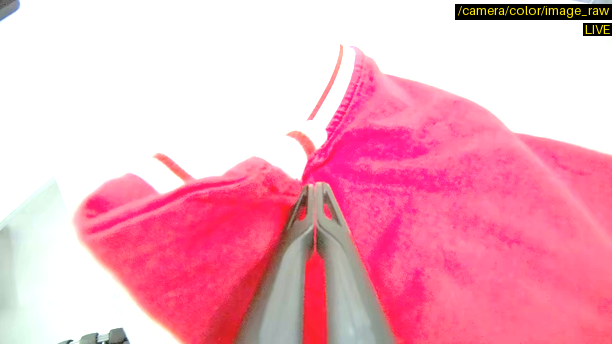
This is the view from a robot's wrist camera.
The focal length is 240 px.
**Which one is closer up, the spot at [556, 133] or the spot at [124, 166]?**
the spot at [556, 133]

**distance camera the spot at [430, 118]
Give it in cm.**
about 12.2 centimetres

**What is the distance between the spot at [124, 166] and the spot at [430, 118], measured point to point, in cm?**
about 25.3 centimetres

